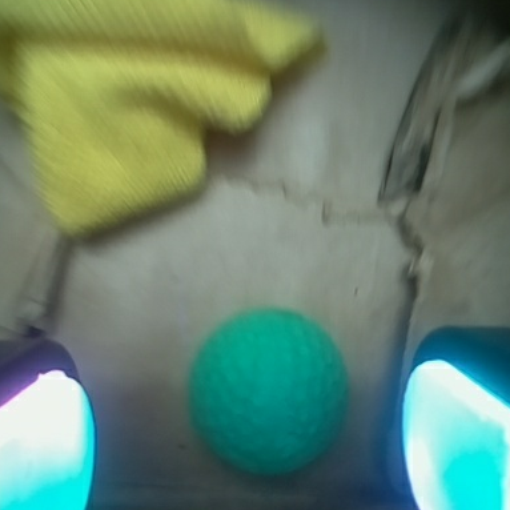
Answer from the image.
How much is the width of the ball at [269, 390] in cm? Reply in plain English. -> It's about 3.7 cm across.
Depth reading at the cloth at [113, 76] in cm? Reply in plain English. -> It's roughly 9.7 cm from the lens.
How far from the camera would you say the ball at [269, 390] is in cm? Reply in plain English. -> It's 9.6 cm away.
